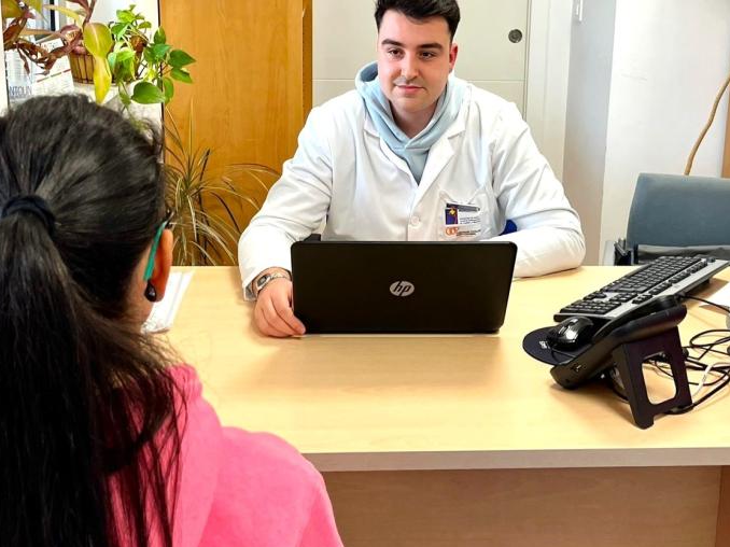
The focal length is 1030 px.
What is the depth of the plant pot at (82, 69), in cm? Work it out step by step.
Edge pixels: (80, 52), (80, 83)
True span across the line of sight ~ 7.7 cm
Span in the image = 83 - 52 = 31 px
Depth = focal length * true span / span in the image = 1030 * 7.7 / 31 = 255.8 cm
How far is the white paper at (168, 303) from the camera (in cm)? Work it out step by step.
Edge pixels: (181, 270), (155, 333)
True span across the line of sight ~ 13.0 cm
Span in the image = sqrt((181 - 155)**2 + (333 - 270)**2) = 68 px
Depth = focal length * true span / span in the image = 1030 * 13.0 / 68 = 196.9 cm
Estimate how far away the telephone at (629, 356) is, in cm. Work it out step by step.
Edge pixels: (555, 381), (686, 307)
True span across the line of sight ~ 22.4 cm
Span in the image = sqrt((686 - 555)**2 + (381 - 307)**2) = 150 px
Depth = focal length * true span / span in the image = 1030 * 22.4 / 150 = 153.8 cm
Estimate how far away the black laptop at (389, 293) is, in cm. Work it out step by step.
Edge pixels: (293, 288), (511, 288)
True span across the line of sight ~ 37.6 cm
Span in the image = 511 - 293 = 218 px
Depth = focal length * true span / span in the image = 1030 * 37.6 / 218 = 177.7 cm
